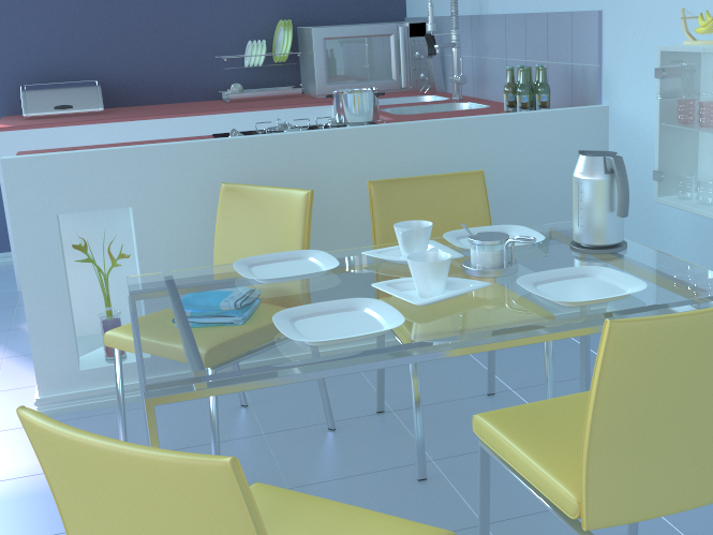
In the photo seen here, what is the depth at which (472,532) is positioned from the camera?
215 cm

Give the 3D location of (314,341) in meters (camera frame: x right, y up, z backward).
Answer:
(-0.07, -0.13, -1.64)

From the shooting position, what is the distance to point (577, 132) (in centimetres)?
325

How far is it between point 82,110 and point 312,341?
10.9 feet

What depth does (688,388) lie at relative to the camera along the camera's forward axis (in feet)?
4.78

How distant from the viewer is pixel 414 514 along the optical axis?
2.25 meters

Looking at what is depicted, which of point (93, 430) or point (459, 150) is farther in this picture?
point (459, 150)

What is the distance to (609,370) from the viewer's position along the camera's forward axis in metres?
1.41

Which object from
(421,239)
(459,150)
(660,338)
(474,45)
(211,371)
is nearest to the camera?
(660,338)

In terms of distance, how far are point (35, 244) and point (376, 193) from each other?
1.04 metres

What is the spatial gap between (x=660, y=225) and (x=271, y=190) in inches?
50.4

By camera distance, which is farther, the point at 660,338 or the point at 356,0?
the point at 356,0

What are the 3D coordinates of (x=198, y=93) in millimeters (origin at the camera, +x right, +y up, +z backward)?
(-825, 912, -5043)

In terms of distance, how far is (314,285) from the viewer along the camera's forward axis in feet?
6.73

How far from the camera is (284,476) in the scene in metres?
2.48

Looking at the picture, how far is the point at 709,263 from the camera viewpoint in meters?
2.81

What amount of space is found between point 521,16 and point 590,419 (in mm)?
2678

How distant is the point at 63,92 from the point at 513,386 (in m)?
2.78

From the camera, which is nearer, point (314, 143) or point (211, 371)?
point (211, 371)

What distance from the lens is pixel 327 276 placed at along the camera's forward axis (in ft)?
6.96

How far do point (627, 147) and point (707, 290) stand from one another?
4.68 feet

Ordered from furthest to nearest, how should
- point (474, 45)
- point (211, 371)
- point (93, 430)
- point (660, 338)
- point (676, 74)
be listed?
point (474, 45) → point (93, 430) → point (676, 74) → point (211, 371) → point (660, 338)

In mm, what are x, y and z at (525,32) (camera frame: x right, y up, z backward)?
(680, 942, -3785)
